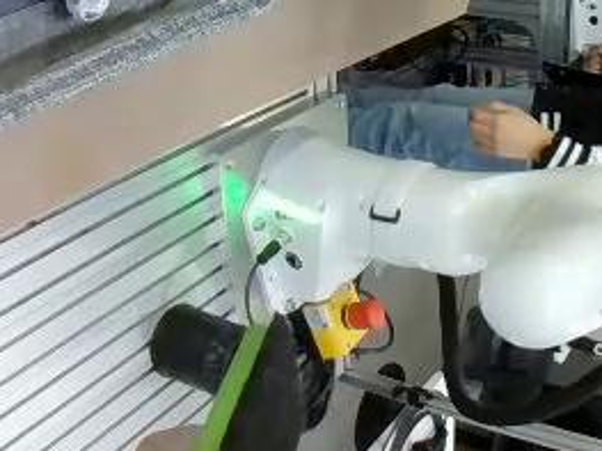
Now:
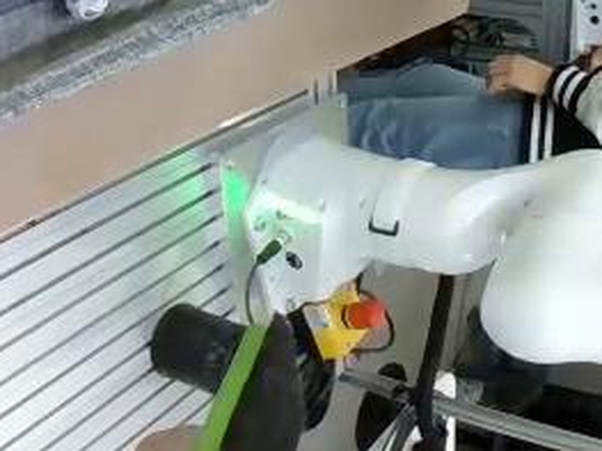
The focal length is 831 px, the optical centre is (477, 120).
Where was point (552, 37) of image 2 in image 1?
[551, 38]
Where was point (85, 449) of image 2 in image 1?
[86, 449]
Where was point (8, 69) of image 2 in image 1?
[8, 71]
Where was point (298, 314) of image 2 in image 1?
[298, 314]
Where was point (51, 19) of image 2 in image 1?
[52, 21]
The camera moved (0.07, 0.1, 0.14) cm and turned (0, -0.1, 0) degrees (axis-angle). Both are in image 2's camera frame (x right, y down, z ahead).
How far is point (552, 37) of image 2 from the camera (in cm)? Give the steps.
Same point in image 1: (551, 38)
Lens distortion: small
Without the rotation = (551, 38) rotated by (0, 0.1, 0) degrees = (552, 38)
Parallax in y = 38 - 37 = 1 px, too small to triangulate
Depth by eye ≈ 193.8 cm
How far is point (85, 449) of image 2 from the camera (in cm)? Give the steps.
Same point in image 1: (86, 449)
Lens distortion: too large to triangulate
Depth by eye ≈ 69.9 cm
